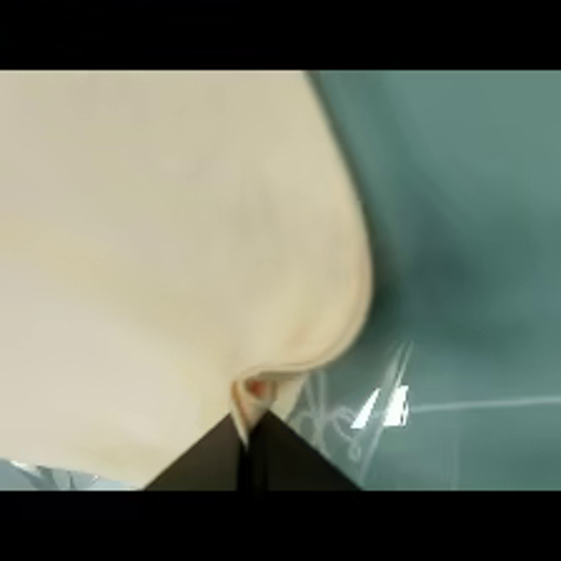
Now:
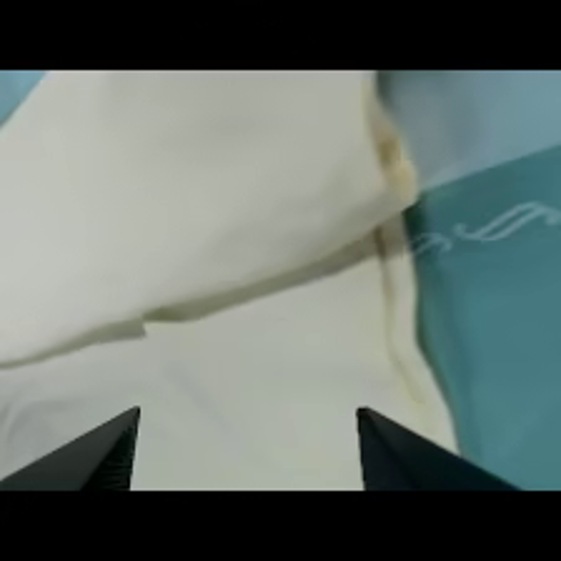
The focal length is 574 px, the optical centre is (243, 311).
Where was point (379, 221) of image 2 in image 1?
moved
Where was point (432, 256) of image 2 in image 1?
moved
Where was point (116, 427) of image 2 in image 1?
on the gripper
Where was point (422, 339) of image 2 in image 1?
moved
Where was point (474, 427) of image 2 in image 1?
moved
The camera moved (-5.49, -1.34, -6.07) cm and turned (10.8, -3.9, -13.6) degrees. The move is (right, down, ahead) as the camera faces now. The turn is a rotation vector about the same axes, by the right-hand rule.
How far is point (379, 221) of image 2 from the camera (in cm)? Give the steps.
In image 1: it moved, so can't triangulate
Depth ≈ 23.0 cm
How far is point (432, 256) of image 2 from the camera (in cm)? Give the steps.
In image 1: it moved, so can't triangulate
Depth ≈ 21.9 cm
